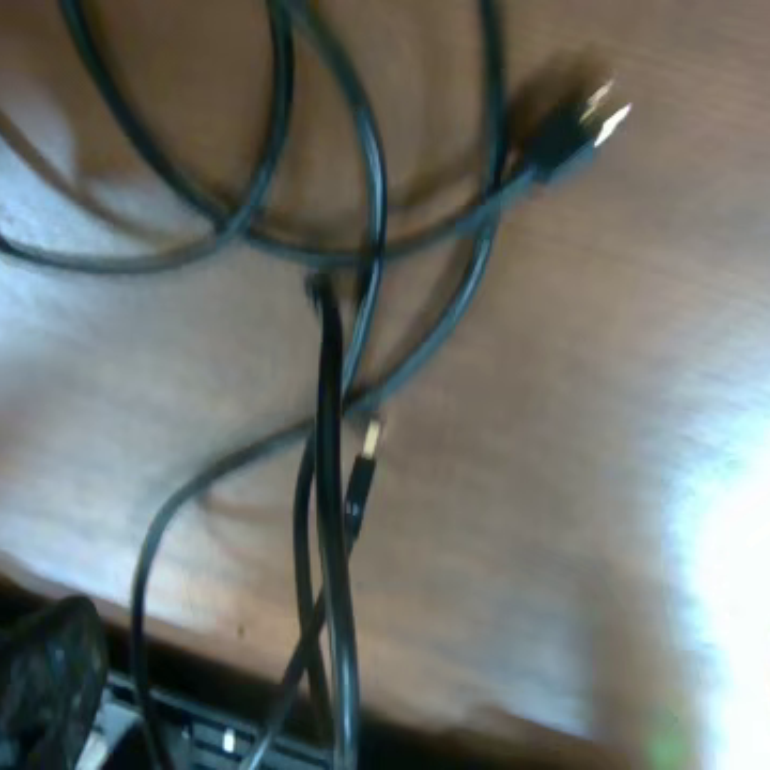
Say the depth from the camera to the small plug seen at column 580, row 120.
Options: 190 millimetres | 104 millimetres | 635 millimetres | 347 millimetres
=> 190 millimetres
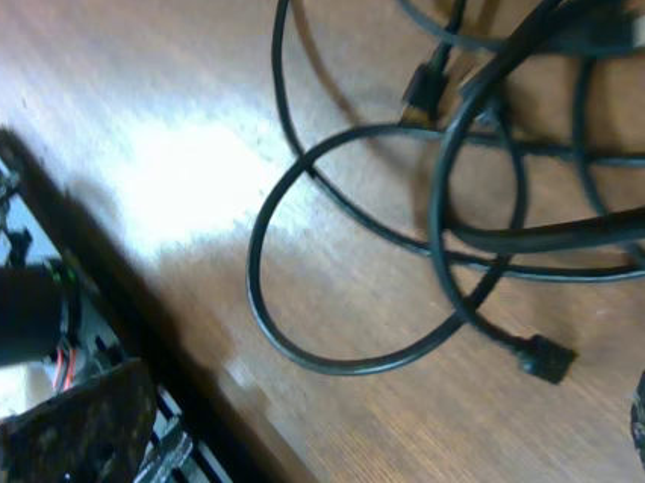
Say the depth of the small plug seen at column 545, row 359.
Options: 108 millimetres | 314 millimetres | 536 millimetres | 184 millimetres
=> 184 millimetres
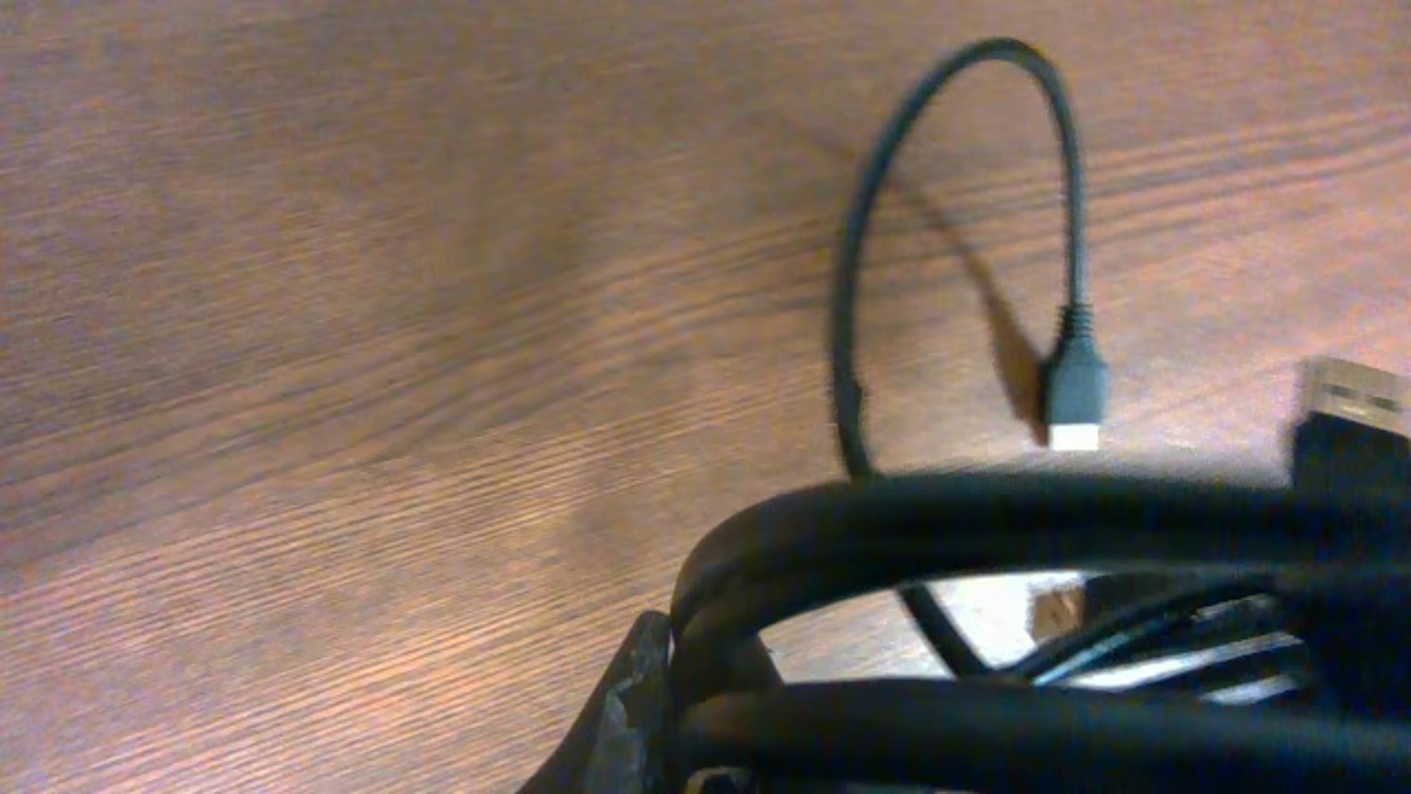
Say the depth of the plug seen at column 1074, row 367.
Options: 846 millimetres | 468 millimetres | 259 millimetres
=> 259 millimetres
